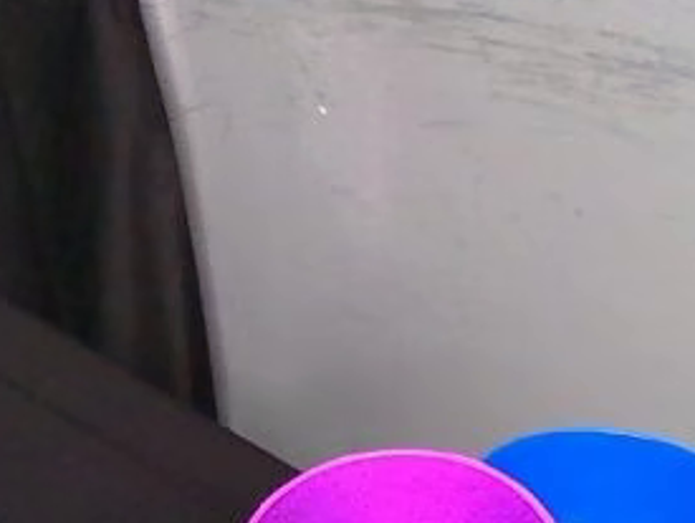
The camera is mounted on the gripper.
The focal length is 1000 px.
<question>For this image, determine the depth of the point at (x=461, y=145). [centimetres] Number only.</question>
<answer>70.1</answer>
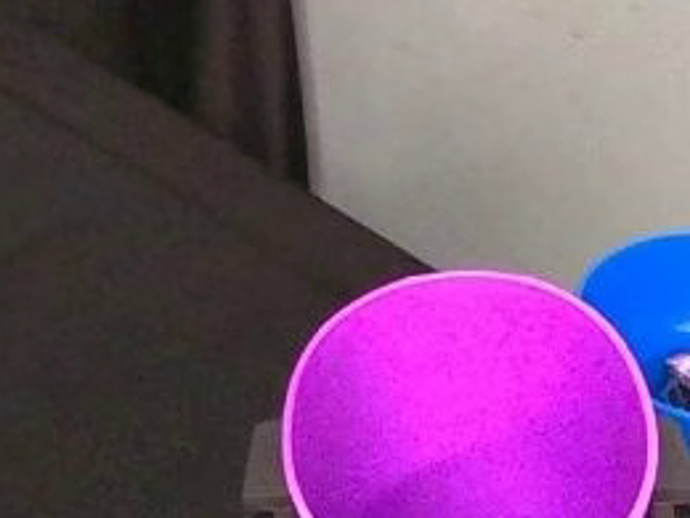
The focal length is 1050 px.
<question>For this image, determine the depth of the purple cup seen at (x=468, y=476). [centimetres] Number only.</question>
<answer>18.2</answer>
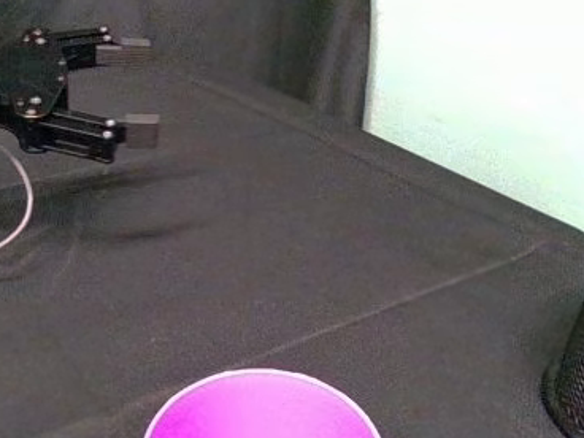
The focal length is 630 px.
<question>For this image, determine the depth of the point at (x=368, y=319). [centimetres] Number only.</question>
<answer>34.7</answer>
